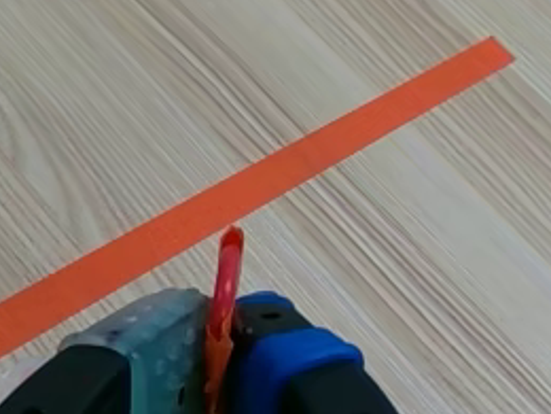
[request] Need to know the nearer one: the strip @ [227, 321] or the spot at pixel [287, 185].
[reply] strip @ [227, 321]
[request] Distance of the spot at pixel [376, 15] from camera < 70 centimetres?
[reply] Yes
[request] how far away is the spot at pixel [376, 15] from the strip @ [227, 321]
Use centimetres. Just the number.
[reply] 35.7
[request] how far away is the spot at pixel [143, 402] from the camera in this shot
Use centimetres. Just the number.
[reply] 10.5
